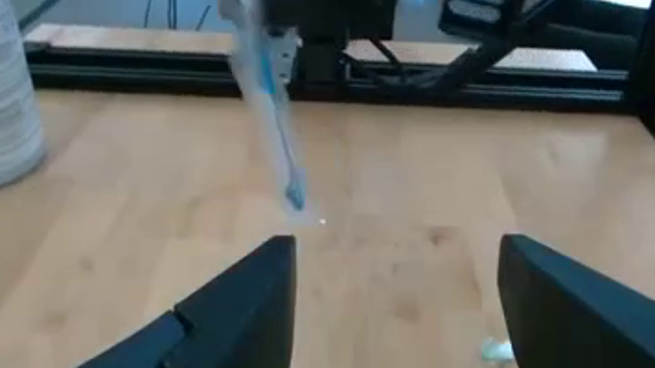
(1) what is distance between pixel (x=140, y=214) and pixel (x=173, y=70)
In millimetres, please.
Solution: 232 mm
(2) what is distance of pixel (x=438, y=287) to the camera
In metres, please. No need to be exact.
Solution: 0.43 m
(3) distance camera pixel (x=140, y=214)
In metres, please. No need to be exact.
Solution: 0.48 m
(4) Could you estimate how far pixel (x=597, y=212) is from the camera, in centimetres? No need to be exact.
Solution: 51 cm
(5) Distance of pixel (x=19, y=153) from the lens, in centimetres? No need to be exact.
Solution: 50 cm
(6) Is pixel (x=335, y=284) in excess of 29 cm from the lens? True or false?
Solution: true
